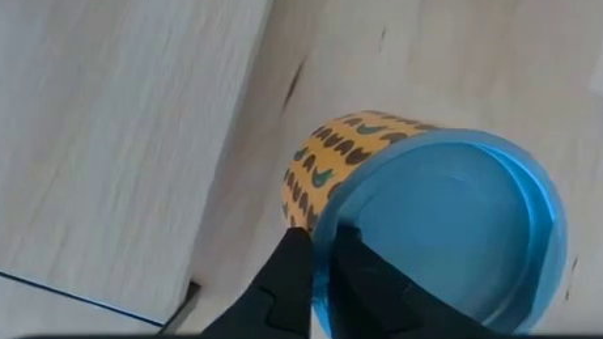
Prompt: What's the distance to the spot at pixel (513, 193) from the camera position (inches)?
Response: It's roughly 4.3 inches from the lens.

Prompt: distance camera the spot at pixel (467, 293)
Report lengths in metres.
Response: 0.112 metres.

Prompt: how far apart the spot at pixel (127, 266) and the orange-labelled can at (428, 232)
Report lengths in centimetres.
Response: Approximately 12.1 centimetres.

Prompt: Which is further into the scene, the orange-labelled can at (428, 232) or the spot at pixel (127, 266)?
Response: The spot at pixel (127, 266) is more distant.

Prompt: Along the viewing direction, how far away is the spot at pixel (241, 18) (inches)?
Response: Somewhere near 6.9 inches.

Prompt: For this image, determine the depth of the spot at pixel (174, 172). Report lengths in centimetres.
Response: Somewhere near 17.1 centimetres.

